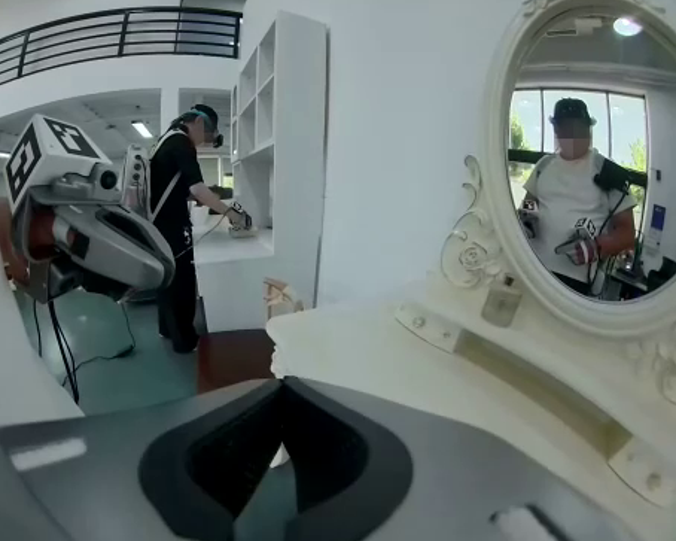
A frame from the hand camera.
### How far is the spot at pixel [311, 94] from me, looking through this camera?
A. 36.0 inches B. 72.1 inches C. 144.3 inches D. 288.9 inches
A. 36.0 inches

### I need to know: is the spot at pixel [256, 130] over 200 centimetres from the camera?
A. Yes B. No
B. No

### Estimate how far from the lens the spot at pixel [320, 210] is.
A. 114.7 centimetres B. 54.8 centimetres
A. 114.7 centimetres

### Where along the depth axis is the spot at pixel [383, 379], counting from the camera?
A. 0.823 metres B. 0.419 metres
B. 0.419 metres

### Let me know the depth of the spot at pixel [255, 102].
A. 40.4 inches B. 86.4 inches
A. 40.4 inches

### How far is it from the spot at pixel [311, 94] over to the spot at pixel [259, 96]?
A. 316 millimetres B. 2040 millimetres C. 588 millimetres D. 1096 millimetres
A. 316 millimetres

